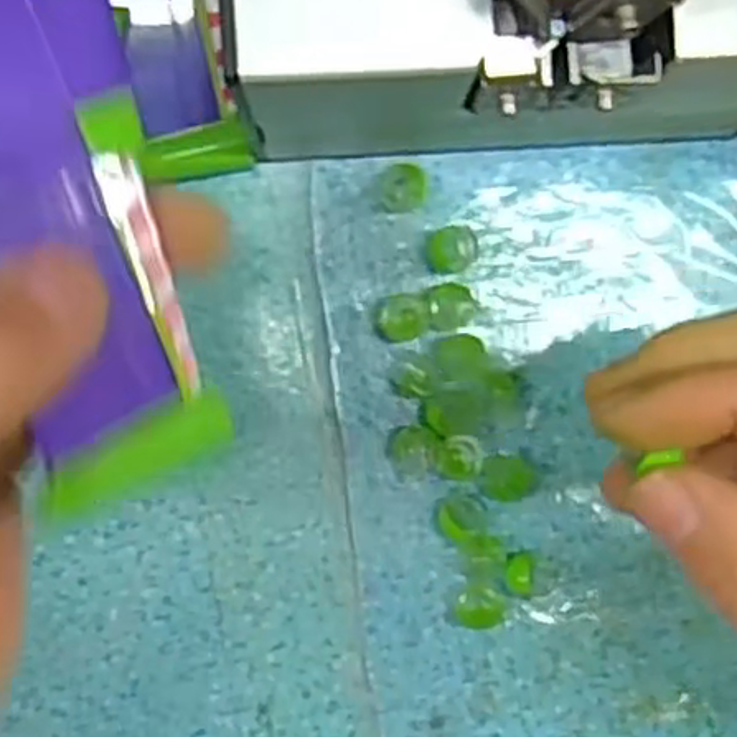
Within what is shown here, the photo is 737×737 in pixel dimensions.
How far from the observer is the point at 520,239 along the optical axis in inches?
10.87

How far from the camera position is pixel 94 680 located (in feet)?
0.906

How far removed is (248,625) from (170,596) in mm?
22

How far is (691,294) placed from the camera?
276mm

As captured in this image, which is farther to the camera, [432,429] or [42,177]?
[432,429]

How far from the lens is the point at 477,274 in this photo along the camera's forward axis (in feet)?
0.902

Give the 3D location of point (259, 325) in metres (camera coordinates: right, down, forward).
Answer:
(-0.028, -0.011, 0.275)

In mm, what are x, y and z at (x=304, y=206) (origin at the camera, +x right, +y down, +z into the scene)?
(-17, -42, 275)

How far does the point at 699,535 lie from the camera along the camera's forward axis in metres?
0.189

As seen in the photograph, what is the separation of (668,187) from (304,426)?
116mm

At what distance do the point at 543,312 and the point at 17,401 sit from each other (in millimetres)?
154

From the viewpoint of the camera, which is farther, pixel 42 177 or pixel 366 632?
pixel 366 632

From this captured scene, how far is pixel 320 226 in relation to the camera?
0.275 m

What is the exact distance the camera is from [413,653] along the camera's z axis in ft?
0.906

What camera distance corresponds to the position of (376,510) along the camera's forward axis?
0.902 feet

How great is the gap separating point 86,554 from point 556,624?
0.412 ft

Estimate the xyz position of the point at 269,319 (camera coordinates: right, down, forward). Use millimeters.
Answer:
(-26, -13, 275)

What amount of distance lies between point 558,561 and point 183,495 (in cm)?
10.1

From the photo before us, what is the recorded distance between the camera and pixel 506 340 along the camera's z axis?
273mm

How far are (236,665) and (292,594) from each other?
0.024 meters

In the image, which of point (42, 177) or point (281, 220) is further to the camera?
point (281, 220)
